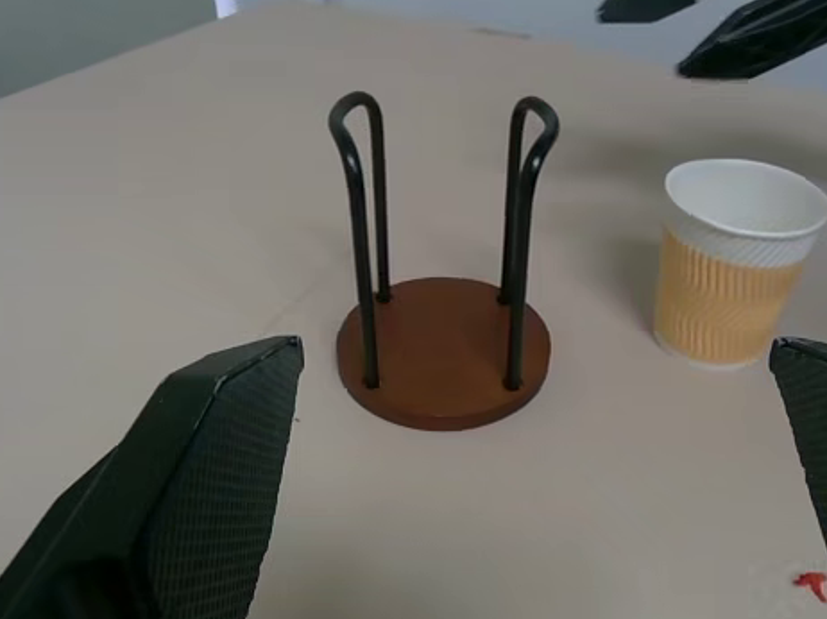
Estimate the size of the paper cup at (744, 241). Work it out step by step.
True span ≈ 10.0 cm
Opposite edges: (733, 368), (752, 161)
Span in the image = sqrt((752 - 733)^2 + (368 - 161)^2) = 208 px
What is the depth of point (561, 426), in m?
0.315
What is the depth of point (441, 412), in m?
0.310
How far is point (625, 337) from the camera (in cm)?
36.1
